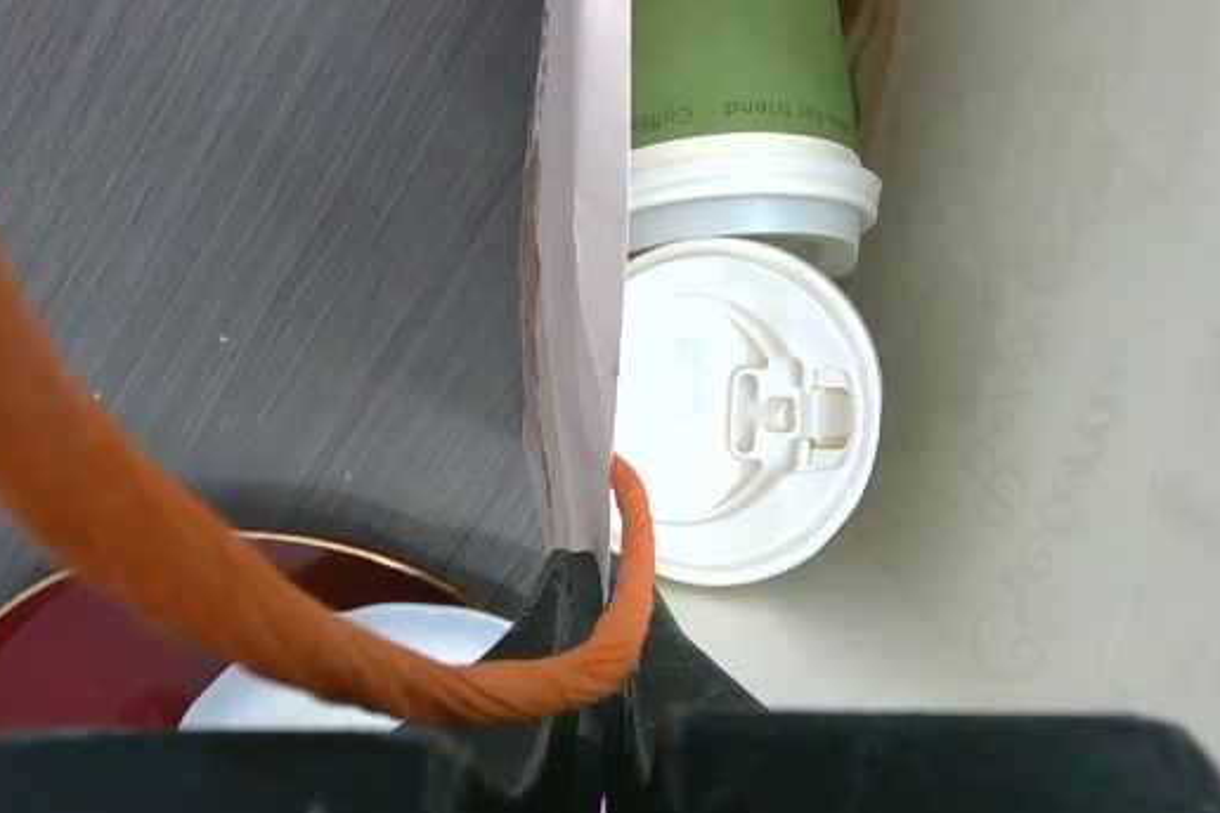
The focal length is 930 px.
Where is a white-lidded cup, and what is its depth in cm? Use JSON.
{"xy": [750, 367], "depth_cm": 23.2}
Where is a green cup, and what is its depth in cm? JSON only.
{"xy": [741, 50], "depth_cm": 24.3}
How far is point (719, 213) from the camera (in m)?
0.240
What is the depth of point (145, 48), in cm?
33.4
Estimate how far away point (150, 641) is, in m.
0.395
